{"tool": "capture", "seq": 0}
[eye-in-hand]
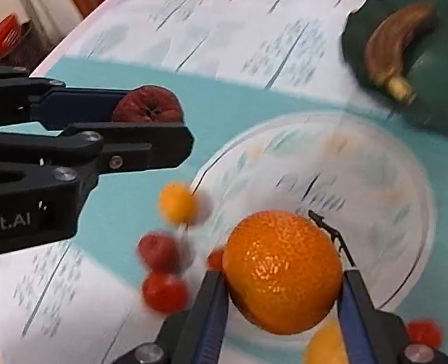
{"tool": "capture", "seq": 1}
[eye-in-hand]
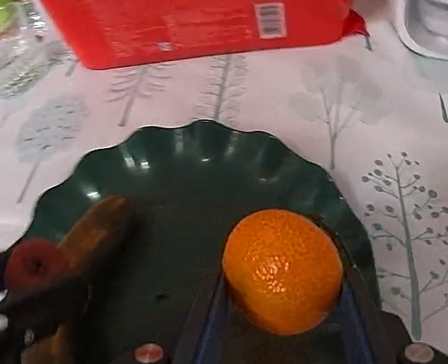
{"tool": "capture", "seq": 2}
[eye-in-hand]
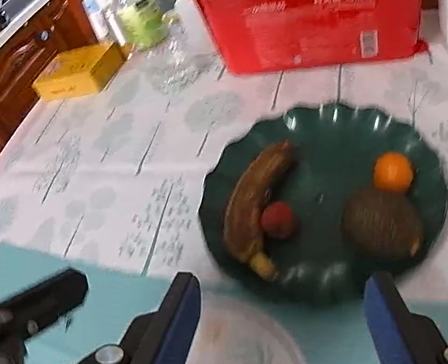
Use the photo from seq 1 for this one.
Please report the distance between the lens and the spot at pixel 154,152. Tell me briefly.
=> The depth of the spot at pixel 154,152 is 11 inches.
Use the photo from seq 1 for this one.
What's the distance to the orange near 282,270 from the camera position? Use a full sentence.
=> The orange near 282,270 lies at roughly 4 inches from the camera.
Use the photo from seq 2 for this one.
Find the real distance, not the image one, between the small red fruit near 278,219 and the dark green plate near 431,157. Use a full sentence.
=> A straight line from the small red fruit near 278,219 to the dark green plate near 431,157 would be 6 inches long.
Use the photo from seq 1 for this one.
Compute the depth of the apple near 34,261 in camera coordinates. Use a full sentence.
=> The estimated depth of the apple near 34,261 from the camera is 6 inches.
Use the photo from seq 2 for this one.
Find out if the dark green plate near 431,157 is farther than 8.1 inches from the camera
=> Yes
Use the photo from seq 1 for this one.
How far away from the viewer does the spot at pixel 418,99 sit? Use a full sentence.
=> In camera coordinates, the spot at pixel 418,99 has a depth of 11 inches.
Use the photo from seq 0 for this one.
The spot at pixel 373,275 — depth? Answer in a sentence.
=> The distance between the camera and the spot at pixel 373,275 comes out to 10 inches.
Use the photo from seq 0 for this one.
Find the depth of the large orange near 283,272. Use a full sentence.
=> Seen from the camera, the large orange near 283,272 lies at a depth of 4 inches.
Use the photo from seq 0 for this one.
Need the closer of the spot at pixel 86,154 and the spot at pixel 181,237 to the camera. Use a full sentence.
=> For the spot at pixel 86,154 versus the spot at pixel 181,237, closer to the camera is the spot at pixel 86,154.
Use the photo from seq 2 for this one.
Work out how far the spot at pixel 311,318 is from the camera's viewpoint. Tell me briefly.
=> The depth of the spot at pixel 311,318 is 12 inches.
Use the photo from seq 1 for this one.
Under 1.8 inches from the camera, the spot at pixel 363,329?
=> No
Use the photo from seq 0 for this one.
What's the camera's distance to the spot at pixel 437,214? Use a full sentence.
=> The spot at pixel 437,214 lies at roughly 10 inches from the camera.
